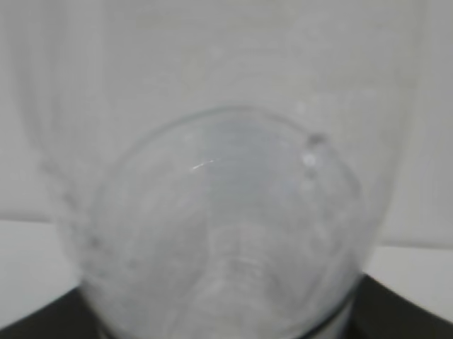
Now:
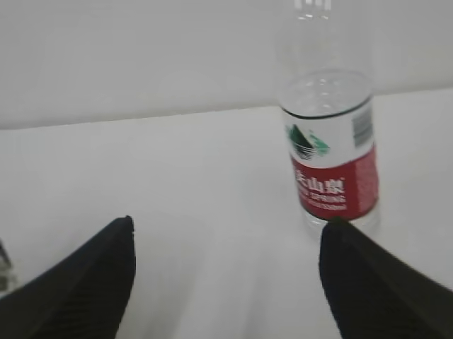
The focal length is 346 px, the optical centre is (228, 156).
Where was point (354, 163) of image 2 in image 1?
out of view
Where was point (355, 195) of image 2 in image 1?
out of view
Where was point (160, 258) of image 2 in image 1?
out of view
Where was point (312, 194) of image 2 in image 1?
out of view
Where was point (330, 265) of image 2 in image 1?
on the gripper
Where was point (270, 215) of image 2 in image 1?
out of view
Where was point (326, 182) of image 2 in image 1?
out of view
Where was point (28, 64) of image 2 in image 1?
out of view
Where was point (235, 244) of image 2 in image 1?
out of view
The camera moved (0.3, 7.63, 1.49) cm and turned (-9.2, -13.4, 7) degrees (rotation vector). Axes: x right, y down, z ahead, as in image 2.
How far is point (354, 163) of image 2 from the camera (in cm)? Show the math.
In image 1: out of view, so can't triangulate
Estimated depth ≈ 21.1 cm
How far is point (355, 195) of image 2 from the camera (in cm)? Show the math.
In image 1: out of view, so can't triangulate
Estimated depth ≈ 22.3 cm
